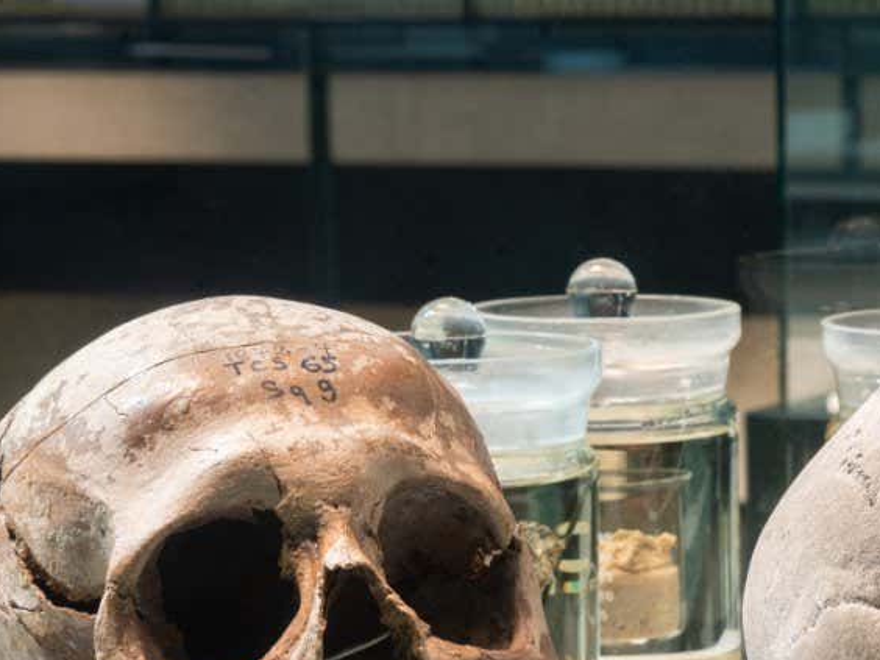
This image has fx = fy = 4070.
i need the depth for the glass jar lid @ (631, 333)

~1.301 metres

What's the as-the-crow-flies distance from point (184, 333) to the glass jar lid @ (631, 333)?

~0.314 metres

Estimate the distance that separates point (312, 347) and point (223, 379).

~0.027 metres

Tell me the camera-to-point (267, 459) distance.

~0.971 metres

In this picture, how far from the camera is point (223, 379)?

~0.985 metres

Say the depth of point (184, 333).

~1.002 metres

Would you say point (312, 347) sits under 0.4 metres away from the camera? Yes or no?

No

